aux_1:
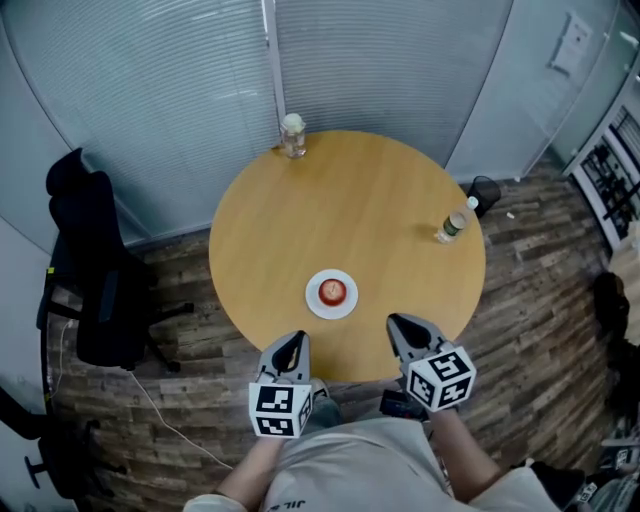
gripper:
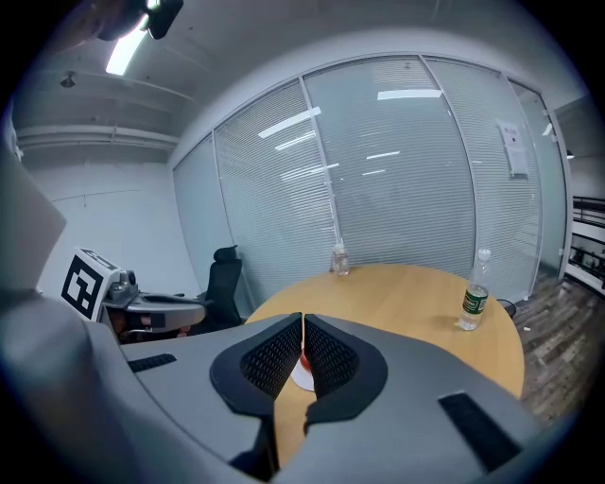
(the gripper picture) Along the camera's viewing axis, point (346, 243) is 0.967 m out.
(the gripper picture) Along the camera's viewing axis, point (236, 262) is 1.160 m out.
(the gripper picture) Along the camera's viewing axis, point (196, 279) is 1.746 m out.
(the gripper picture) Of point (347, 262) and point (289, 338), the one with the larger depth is point (347, 262).
